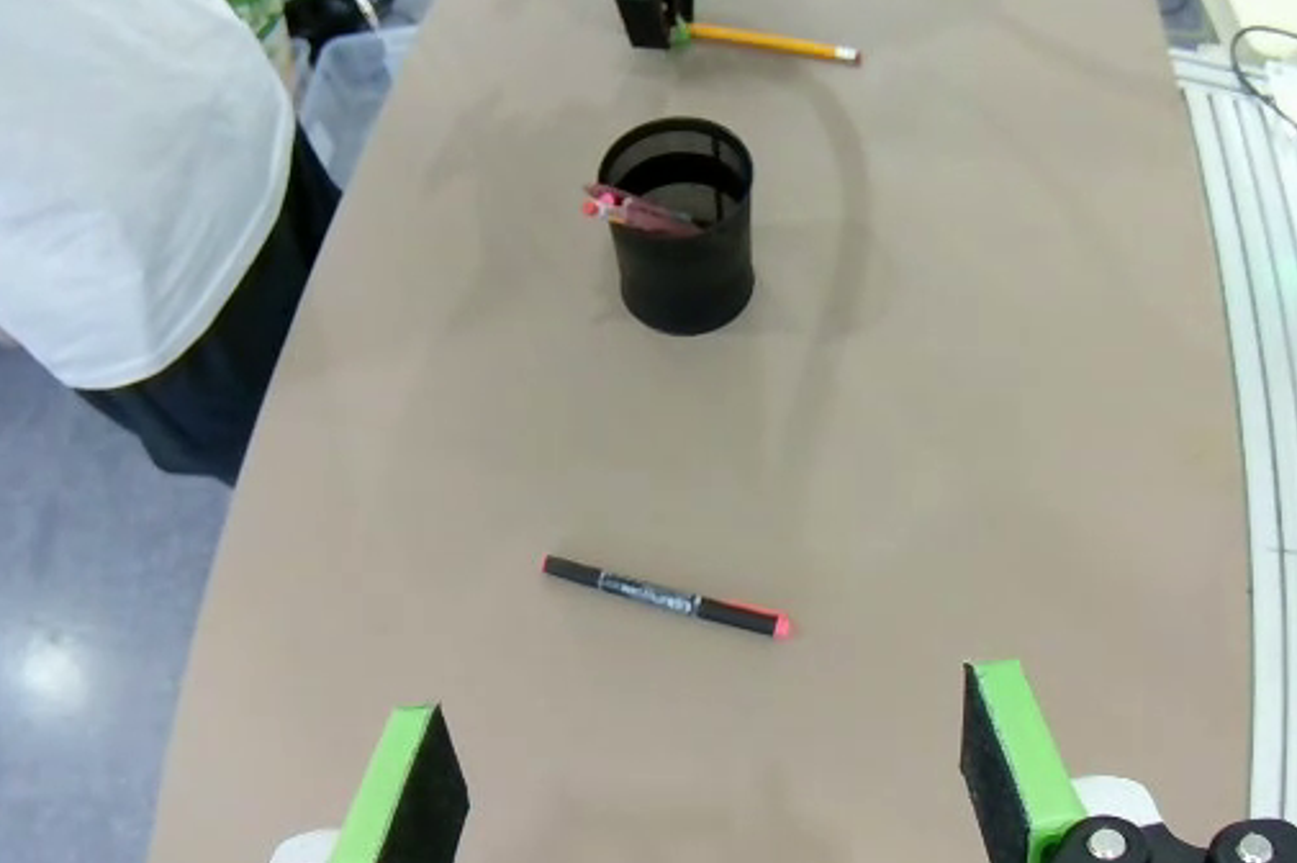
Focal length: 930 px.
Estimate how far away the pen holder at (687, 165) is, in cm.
53.7
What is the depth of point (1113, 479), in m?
0.50
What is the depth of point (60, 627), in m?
1.48
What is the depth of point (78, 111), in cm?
48.2
